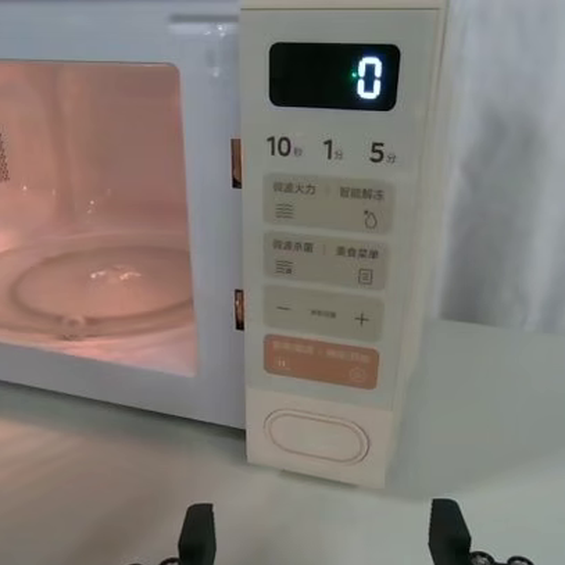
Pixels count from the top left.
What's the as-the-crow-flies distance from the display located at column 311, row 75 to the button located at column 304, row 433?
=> Around 17.6 cm
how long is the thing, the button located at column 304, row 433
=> Around 5.8 cm
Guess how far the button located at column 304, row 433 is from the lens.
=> Around 29.8 cm
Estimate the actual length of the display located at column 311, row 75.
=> Around 5.2 cm
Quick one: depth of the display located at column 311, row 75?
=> Around 22.0 cm
